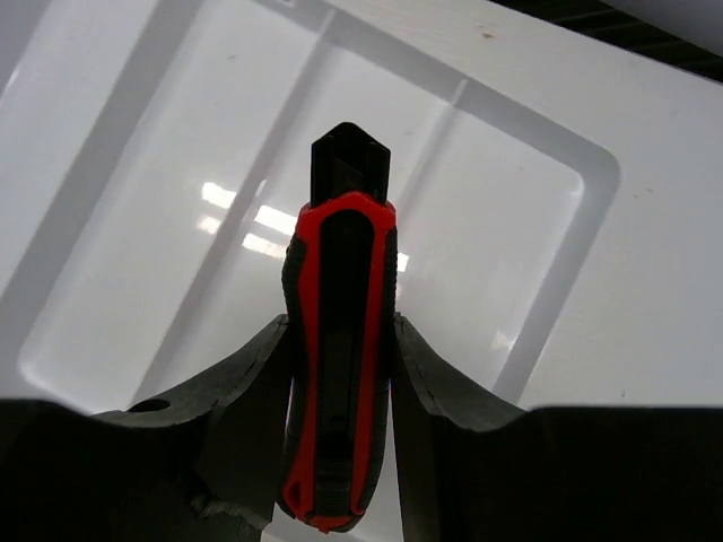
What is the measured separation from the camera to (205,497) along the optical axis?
63mm

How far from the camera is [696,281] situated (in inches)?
10.94

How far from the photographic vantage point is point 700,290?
27.8 cm

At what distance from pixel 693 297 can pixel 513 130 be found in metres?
0.157

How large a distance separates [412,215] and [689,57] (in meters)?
0.218

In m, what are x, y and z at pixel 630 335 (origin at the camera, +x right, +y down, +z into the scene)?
(0.168, 0.036, 0.274)

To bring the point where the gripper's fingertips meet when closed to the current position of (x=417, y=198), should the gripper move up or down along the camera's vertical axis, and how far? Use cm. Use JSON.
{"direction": "up", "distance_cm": 6.5}

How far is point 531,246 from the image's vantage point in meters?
0.270

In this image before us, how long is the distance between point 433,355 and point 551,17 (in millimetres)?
282

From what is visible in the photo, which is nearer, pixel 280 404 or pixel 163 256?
pixel 280 404

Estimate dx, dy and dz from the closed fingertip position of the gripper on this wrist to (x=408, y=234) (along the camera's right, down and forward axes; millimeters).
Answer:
(34, -43, 118)

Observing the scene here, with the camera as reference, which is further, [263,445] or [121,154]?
[121,154]

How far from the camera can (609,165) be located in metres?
0.245

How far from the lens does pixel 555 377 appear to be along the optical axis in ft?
0.889

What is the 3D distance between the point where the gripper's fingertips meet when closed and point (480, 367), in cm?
14.5

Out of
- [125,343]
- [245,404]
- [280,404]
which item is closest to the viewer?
[245,404]

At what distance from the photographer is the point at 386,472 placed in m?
0.263

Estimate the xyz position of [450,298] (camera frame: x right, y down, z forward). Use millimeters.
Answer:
(53, 13, 267)

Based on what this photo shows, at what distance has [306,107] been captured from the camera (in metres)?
0.264

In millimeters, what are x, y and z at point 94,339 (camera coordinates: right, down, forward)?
(-155, 36, 255)

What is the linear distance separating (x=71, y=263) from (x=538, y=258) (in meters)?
0.277

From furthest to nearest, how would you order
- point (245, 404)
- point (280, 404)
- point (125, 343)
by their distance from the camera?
point (125, 343) → point (280, 404) → point (245, 404)

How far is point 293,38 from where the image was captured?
26.5 centimetres

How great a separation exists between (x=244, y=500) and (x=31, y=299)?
239 millimetres

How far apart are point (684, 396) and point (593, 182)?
0.483 feet

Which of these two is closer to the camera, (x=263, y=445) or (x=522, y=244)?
(x=263, y=445)

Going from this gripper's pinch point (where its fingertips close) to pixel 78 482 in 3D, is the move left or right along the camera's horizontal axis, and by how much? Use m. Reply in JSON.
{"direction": "left", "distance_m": 0.019}
